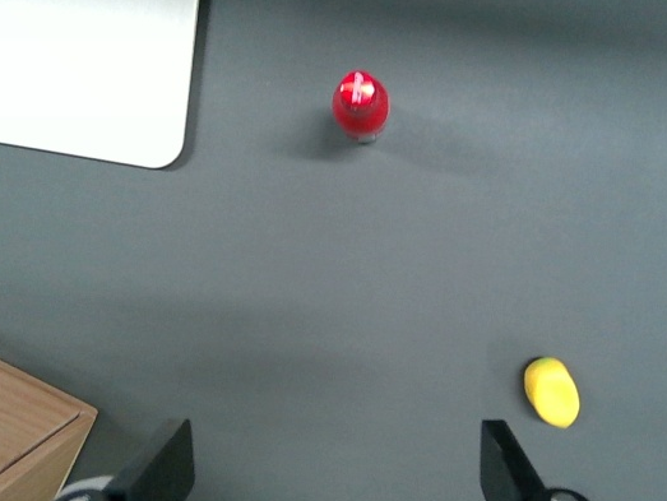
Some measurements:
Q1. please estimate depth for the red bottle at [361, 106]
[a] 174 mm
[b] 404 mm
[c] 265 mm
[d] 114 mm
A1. [b] 404 mm

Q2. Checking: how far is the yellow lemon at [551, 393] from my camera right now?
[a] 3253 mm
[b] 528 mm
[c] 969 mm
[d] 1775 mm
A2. [b] 528 mm

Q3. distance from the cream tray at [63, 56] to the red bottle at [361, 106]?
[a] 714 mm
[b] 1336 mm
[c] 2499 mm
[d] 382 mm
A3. [d] 382 mm

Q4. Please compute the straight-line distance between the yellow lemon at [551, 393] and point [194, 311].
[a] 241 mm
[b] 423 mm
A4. [b] 423 mm

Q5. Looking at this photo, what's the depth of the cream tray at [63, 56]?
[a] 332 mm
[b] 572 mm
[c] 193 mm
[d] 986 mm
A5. [b] 572 mm

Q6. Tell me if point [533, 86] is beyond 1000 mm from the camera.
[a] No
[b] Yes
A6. [a] No

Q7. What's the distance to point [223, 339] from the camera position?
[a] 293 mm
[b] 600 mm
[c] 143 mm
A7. [b] 600 mm

